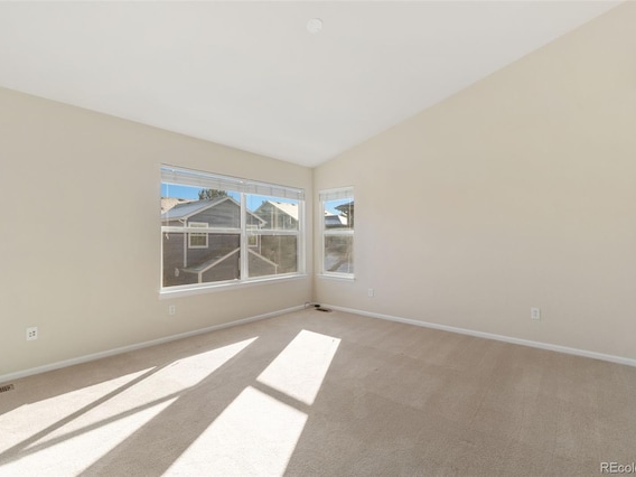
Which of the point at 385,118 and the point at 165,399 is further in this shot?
the point at 385,118

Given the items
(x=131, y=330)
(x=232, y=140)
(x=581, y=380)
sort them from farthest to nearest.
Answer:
(x=232, y=140) → (x=131, y=330) → (x=581, y=380)

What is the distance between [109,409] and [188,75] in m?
2.73

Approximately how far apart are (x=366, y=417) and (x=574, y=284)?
2.63 m

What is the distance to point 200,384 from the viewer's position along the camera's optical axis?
2.45 meters

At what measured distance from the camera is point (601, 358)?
2.96 m

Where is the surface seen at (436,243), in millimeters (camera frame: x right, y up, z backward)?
(1541, -67, -3952)

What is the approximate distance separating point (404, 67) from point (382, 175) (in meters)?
1.57

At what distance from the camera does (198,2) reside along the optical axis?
2057mm

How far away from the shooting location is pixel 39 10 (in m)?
1.91

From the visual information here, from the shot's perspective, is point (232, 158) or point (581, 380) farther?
point (232, 158)

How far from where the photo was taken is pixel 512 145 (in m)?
3.42

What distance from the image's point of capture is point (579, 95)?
305 cm

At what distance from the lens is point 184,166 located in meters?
3.57

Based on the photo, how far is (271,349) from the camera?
3.21m

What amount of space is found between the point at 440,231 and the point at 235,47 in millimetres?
3066

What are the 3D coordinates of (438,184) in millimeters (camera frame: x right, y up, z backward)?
(1566, 706, -3943)

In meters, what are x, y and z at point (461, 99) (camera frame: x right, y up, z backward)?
(1.77, 1.72, -3.73)

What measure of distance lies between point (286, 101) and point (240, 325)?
9.50 ft

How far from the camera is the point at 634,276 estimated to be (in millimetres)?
2849

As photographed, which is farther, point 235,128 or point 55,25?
point 235,128

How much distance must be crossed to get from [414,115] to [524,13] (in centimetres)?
154

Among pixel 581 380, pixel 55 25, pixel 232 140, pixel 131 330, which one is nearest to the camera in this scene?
pixel 55 25
